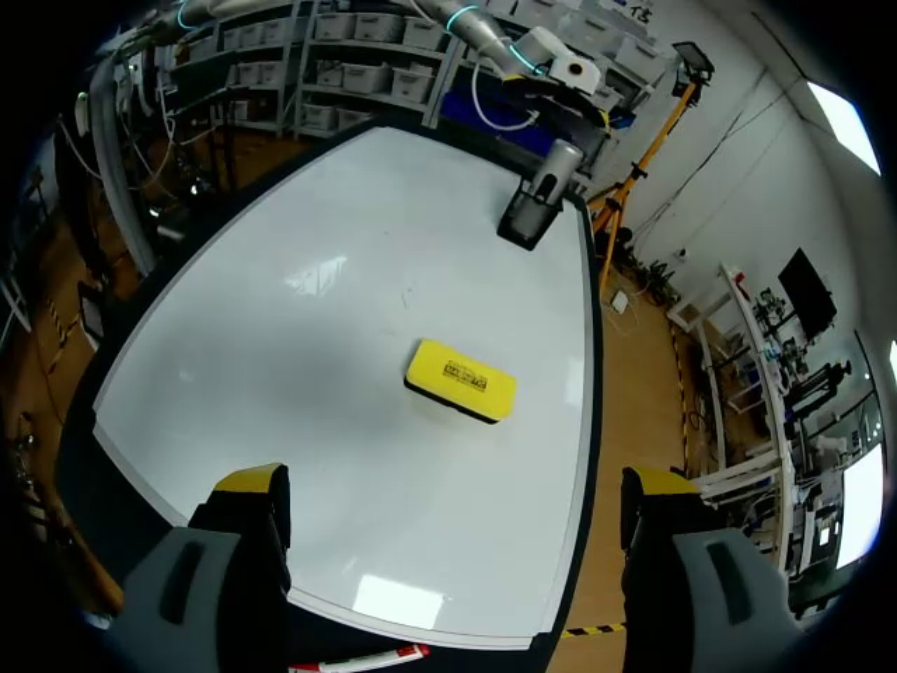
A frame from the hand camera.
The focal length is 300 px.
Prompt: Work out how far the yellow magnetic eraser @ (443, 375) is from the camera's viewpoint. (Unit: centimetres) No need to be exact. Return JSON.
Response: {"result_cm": 29}

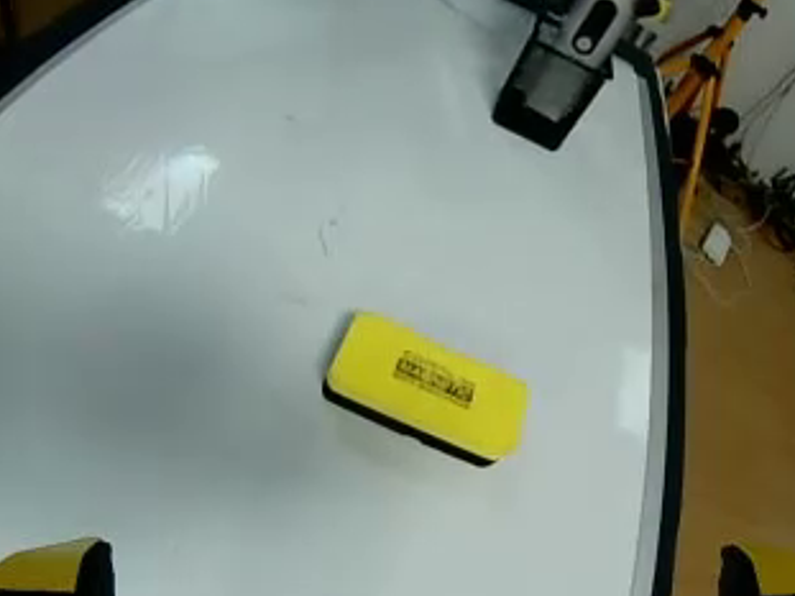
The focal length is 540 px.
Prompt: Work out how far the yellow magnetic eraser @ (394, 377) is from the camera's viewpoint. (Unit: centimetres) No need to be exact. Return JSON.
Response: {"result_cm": 29}

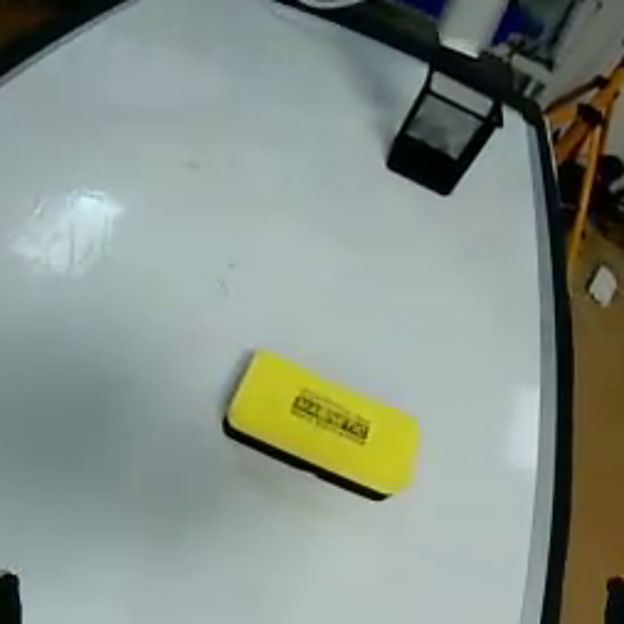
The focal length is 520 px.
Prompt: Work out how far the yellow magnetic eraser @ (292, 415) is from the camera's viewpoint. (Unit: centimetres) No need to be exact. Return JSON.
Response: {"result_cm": 29}

